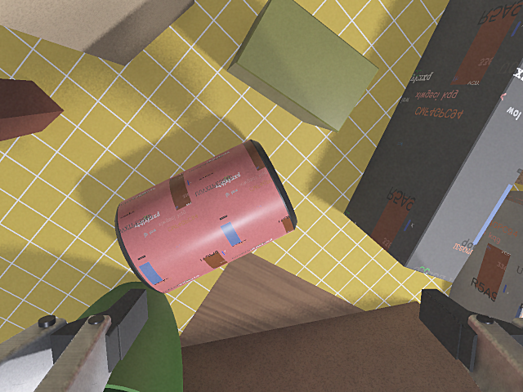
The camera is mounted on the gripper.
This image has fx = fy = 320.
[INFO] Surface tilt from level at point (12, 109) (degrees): 90 degrees
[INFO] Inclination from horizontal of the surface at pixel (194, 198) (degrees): 42 degrees
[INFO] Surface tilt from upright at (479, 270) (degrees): 0 degrees
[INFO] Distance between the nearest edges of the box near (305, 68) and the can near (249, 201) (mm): 31 mm
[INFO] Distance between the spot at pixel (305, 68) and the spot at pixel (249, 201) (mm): 84 mm
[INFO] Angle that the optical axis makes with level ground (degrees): 70 degrees
